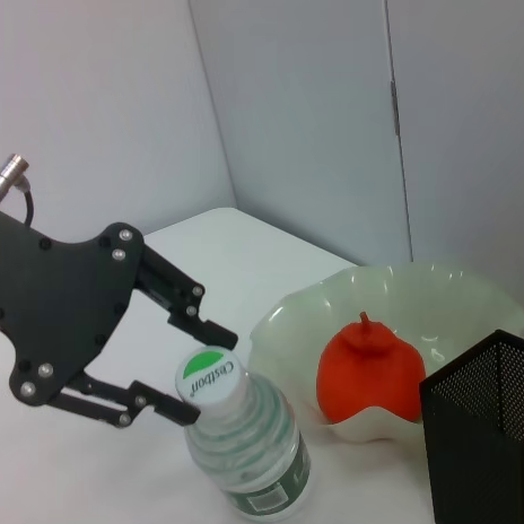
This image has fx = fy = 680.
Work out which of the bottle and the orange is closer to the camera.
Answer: bottle
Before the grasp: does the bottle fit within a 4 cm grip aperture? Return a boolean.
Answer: false
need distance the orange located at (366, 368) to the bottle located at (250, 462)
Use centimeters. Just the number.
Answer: 12.1
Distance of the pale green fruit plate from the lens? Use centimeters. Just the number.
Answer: 58.3
